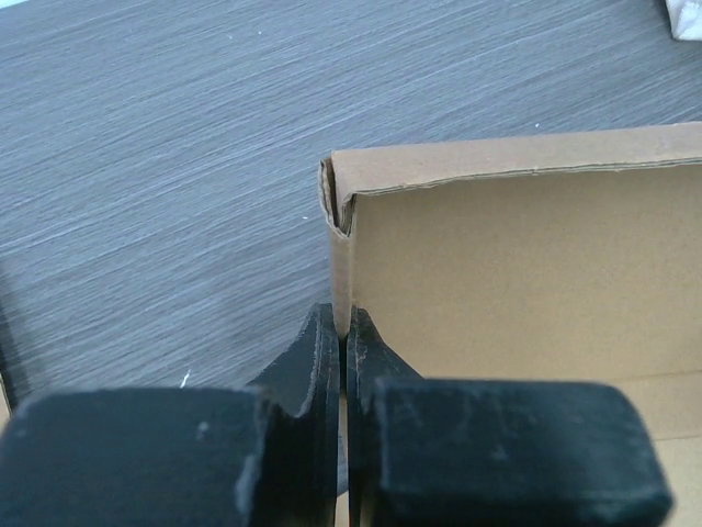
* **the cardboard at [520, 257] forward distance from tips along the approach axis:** 23 millimetres
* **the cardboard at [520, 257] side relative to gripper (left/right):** right
